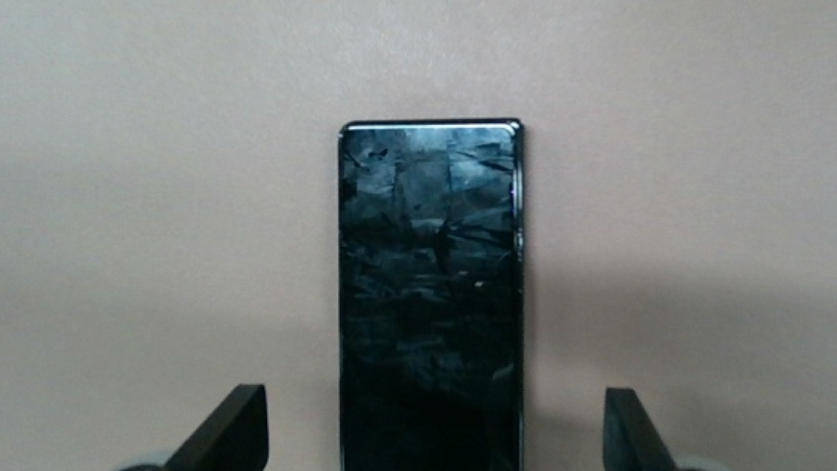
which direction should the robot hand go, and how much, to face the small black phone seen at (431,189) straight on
0.006 m left, then 0.054 m up
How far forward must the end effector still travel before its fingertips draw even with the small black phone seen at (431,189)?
0.059 m
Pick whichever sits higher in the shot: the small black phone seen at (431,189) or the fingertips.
the small black phone seen at (431,189)
